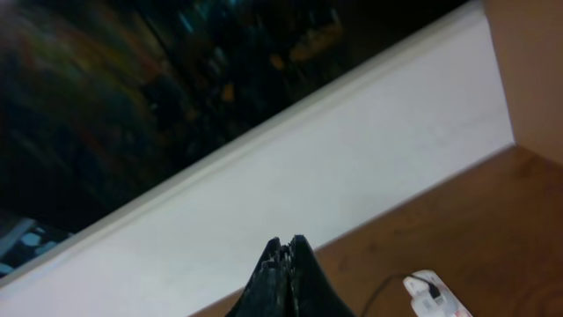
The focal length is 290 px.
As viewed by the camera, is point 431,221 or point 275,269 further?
point 431,221

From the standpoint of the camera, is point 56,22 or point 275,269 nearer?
point 275,269

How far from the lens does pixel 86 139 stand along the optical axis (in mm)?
770

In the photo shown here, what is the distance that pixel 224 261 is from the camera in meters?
0.750

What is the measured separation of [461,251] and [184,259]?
64.2cm

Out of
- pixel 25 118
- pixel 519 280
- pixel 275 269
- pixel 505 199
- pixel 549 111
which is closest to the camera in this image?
pixel 275 269

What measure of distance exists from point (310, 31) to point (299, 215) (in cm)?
46.5

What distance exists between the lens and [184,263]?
0.732m

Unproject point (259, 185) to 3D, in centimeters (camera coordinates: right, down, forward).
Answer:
(-4.4, 6.5, 67.0)

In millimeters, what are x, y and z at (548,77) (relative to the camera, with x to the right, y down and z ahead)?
(513, -153, 538)

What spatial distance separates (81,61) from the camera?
69.4 centimetres

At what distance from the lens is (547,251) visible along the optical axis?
519 mm

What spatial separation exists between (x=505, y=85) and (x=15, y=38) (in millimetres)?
1144

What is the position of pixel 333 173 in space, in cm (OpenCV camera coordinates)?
(13.3, 4.0, 68.9)

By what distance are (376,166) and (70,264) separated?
78.0 cm

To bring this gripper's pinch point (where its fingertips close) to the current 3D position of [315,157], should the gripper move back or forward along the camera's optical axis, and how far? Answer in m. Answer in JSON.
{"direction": "forward", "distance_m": 0.566}

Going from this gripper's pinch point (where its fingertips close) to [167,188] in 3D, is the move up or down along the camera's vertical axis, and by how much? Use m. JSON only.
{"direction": "down", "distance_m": 0.038}

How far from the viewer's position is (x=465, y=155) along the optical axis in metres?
0.728

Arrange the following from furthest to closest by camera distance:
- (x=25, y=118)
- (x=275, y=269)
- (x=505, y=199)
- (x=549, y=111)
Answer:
(x=25, y=118), (x=505, y=199), (x=549, y=111), (x=275, y=269)

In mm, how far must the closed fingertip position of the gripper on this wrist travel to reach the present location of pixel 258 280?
28

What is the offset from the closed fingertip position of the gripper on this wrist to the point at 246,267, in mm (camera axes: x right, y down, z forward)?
(-86, 262, 675)

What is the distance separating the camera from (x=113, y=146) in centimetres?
78.4

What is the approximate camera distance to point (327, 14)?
27.81 inches

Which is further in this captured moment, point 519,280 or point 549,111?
point 549,111

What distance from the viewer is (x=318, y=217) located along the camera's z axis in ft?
2.421

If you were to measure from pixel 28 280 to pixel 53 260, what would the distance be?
8.3 centimetres

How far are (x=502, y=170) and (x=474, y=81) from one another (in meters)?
0.233
